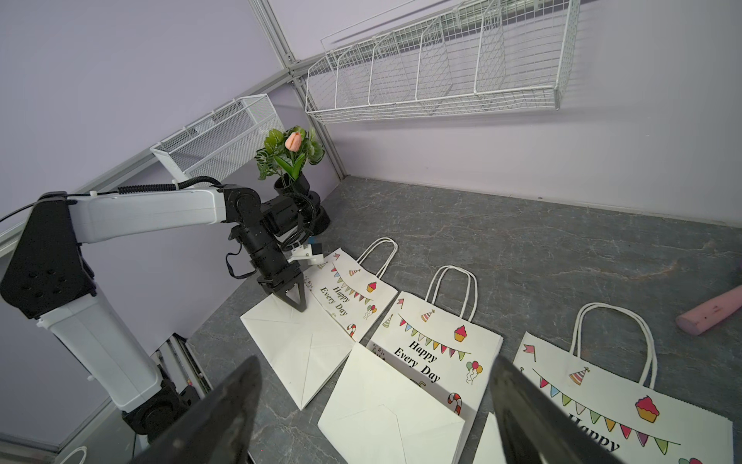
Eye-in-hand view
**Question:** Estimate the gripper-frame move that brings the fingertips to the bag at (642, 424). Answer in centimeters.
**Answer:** 32.3 right, then 25.2 down, then 12.0 forward

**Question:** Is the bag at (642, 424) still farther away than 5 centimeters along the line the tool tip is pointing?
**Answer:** Yes

